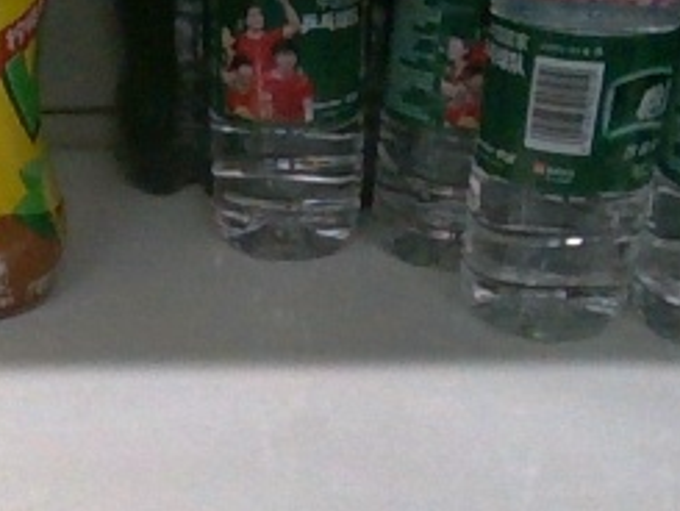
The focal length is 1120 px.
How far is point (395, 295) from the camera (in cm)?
45.3
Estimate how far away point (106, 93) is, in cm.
56.6
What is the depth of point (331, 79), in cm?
43.8
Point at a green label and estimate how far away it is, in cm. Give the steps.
Pixel: (573, 104)
Edges: (486, 104), (664, 113)
Span in pixels = √((664 − 486)² + (113 − 104)²) = 178 px
True span ≈ 5.9 cm
Distance = focal length × true span / span in pixels = 1120 × 5.9 / 178 = 37.1 cm
